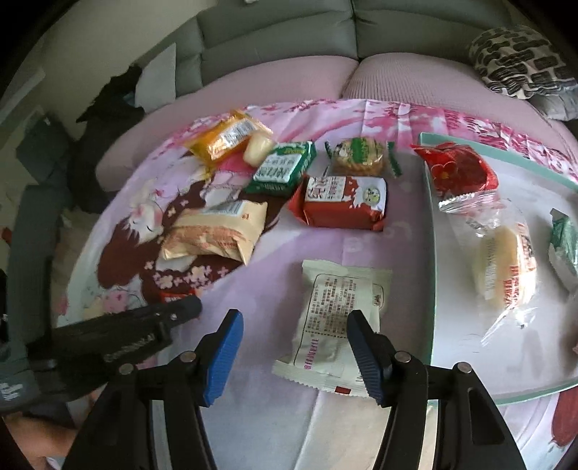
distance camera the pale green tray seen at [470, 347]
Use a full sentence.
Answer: From the viewpoint of this photo, the pale green tray seen at [470, 347] is 0.103 meters away.
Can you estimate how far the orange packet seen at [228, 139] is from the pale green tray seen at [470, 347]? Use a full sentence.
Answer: The straight-line distance between the pale green tray seen at [470, 347] and the orange packet seen at [228, 139] is 0.315 meters.
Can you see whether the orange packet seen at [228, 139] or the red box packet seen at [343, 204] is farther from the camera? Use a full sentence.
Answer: For the orange packet seen at [228, 139] versus the red box packet seen at [343, 204], the deeper object is the orange packet.
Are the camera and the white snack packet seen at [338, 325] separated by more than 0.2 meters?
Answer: no
